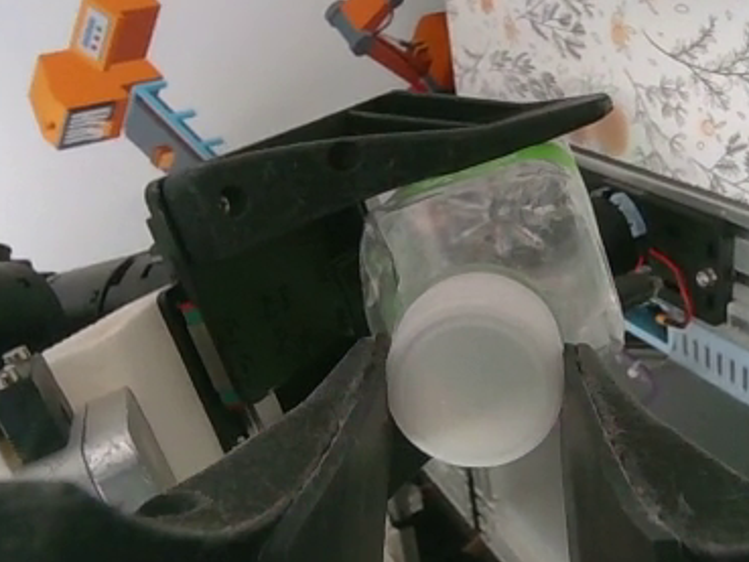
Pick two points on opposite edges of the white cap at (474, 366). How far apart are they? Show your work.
Physical span ≈ 3.5 cm
Edge pixels: (474, 270), (474, 467)
Span in the image = 467 - 270 = 197 px
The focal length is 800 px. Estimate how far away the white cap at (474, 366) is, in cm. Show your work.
Distance = focal length × physical span / span in the image = 800 × 3.5 / 197 = 14.2 cm
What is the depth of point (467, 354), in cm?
14.0
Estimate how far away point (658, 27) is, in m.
0.480
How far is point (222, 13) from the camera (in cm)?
68.8
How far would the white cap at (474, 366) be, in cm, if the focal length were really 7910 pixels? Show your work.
Distance = focal length × physical span / span in the image = 7910 × 3.5 / 197 = 140.5 cm
